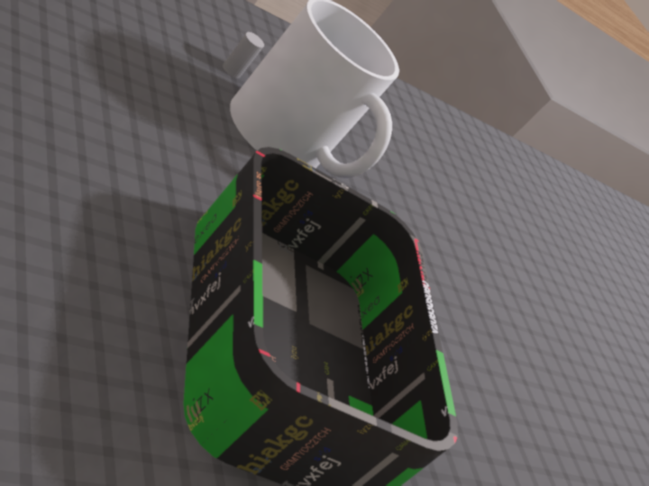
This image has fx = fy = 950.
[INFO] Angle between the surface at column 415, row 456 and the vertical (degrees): 0
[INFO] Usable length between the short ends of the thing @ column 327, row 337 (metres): 0.171
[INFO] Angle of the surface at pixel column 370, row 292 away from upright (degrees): 0
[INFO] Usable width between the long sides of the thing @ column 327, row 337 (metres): 0.113
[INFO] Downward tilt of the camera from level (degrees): 30
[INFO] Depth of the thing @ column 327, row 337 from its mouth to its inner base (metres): 0.056
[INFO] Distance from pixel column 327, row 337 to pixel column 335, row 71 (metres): 0.178
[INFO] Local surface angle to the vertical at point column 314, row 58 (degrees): 0
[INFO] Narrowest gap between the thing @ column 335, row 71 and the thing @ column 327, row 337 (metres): 0.061
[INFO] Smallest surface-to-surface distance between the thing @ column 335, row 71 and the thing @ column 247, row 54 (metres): 0.016
